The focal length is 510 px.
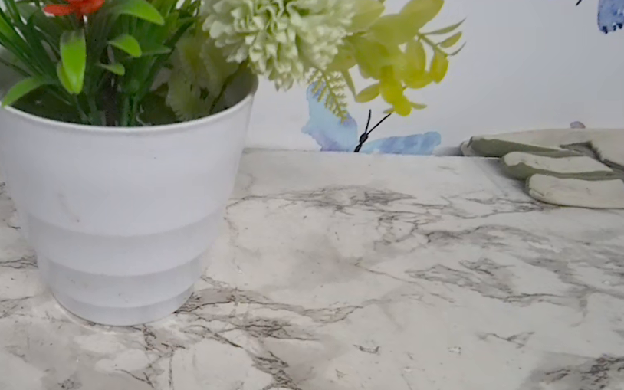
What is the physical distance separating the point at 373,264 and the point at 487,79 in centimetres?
25.9

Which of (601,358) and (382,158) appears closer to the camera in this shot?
(601,358)

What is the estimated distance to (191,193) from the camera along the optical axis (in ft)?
0.738

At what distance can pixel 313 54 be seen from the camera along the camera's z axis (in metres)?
0.223

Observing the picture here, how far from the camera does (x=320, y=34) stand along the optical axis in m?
0.219

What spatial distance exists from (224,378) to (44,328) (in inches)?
4.01

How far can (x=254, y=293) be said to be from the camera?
0.311 meters

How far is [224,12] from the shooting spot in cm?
21.5

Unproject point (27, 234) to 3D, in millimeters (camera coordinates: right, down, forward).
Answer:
(-139, 16, 231)

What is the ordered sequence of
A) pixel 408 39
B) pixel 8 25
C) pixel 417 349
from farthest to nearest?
pixel 417 349
pixel 408 39
pixel 8 25

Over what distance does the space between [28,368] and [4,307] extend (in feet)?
0.159

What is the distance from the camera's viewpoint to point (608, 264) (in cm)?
41.8

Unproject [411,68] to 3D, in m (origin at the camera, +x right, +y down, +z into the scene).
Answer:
(0.042, -0.053, 0.283)

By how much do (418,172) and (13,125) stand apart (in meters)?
0.359

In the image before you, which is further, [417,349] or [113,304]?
[417,349]

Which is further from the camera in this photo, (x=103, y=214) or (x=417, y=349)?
(x=417, y=349)

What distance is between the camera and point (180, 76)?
0.823ft

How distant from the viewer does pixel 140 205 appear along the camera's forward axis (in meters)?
0.211

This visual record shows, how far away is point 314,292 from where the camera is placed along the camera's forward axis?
325 mm

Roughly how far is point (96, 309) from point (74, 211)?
0.067 metres

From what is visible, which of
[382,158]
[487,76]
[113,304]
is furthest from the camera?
[487,76]

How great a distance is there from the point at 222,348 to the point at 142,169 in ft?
0.363

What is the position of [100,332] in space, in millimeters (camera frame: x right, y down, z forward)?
(-113, 68, 257)
